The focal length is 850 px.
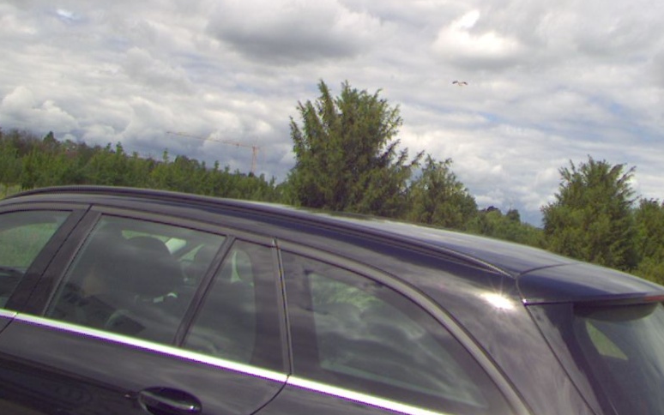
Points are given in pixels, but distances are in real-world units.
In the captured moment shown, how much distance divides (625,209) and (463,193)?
12476 millimetres

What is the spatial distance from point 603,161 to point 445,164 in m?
12.6

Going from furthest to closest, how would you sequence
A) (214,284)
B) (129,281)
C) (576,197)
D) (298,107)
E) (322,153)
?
1. (576,197)
2. (298,107)
3. (322,153)
4. (214,284)
5. (129,281)

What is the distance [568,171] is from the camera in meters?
33.1

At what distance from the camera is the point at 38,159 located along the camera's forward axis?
73557 mm

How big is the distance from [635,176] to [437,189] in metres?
13.0

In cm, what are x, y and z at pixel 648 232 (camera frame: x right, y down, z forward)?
(1419, 109, 3760)

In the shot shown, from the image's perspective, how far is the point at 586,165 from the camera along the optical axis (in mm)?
32271

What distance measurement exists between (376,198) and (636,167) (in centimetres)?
1757

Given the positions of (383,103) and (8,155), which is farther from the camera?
(8,155)

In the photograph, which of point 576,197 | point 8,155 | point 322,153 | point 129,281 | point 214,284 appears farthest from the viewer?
point 8,155

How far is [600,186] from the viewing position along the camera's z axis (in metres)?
32.0

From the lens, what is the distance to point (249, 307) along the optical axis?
3641 mm

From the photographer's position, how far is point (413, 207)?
19882mm

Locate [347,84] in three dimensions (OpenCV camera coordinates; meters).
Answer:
(0.38, -2.67, 19.10)

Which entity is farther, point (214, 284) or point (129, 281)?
point (214, 284)

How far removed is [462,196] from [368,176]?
497cm

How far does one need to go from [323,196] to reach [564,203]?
1525 cm

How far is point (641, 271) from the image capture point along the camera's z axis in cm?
3230

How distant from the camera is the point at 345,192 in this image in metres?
18.6

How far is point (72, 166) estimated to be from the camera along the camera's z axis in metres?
72.7

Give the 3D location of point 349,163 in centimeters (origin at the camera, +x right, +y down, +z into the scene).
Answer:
(40, -97, 1897)

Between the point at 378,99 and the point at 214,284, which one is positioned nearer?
the point at 214,284
